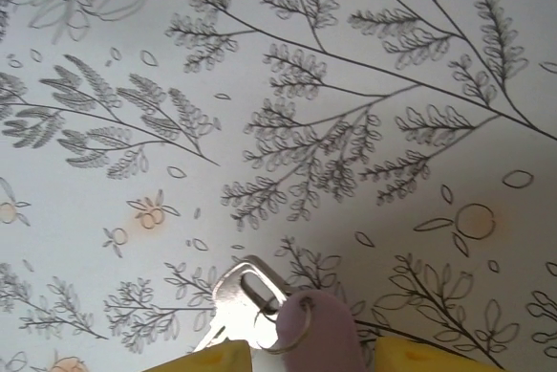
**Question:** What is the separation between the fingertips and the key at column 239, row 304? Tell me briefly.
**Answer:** About 3.0cm.

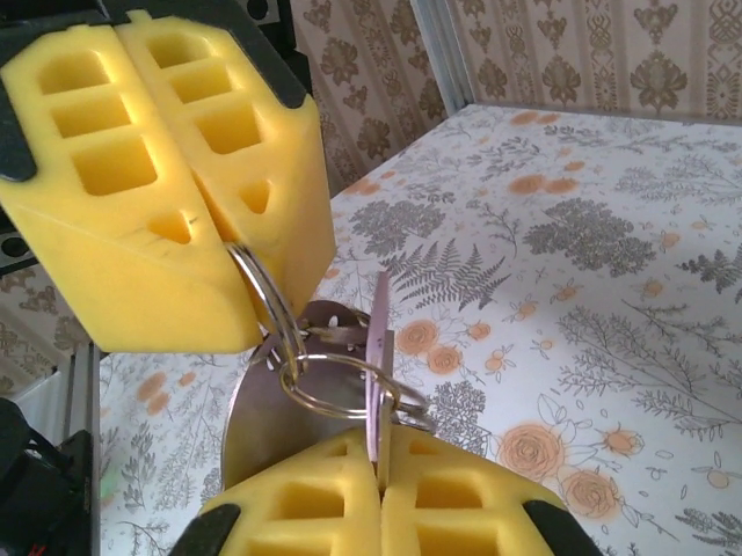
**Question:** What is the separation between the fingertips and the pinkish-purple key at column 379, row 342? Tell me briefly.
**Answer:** About 2.4cm.

